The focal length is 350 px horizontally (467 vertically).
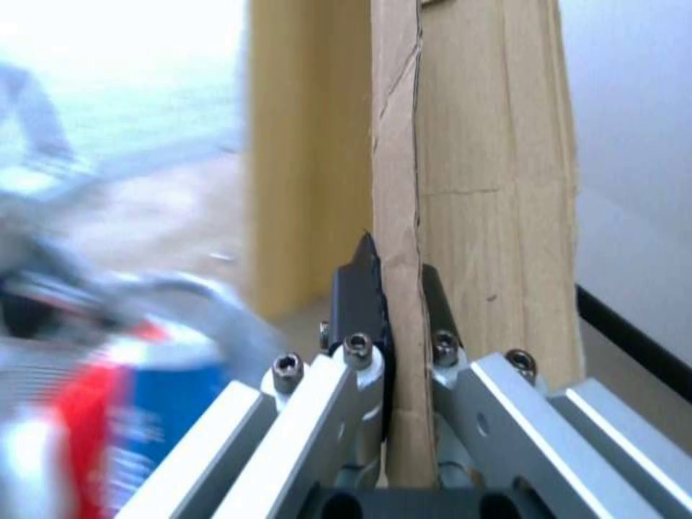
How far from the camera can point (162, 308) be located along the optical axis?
313mm

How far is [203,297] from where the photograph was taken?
31.9 centimetres

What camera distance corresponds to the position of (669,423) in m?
0.612

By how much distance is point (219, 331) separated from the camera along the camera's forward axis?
32.2 centimetres

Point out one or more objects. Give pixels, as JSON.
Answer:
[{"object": "cardboard", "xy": [462, 179]}]

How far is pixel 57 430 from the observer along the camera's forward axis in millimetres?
234
